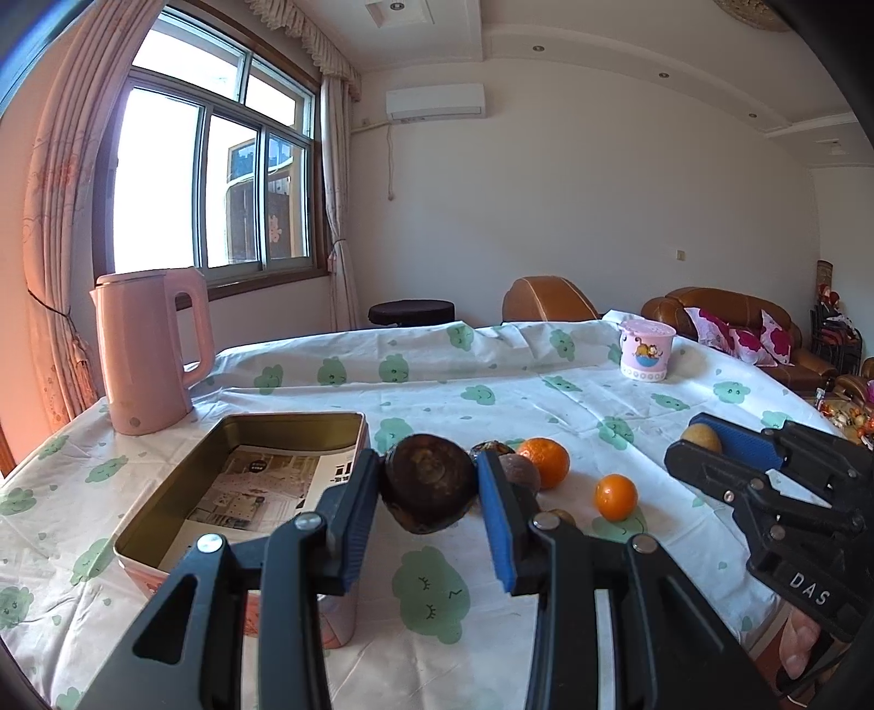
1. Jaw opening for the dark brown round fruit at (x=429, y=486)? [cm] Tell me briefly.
Around 3.4 cm, I'd say.
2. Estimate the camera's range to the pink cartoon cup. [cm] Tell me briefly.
The camera is 43.3 cm from the pink cartoon cup.
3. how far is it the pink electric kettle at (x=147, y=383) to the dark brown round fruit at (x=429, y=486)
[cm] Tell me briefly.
About 42.3 cm.
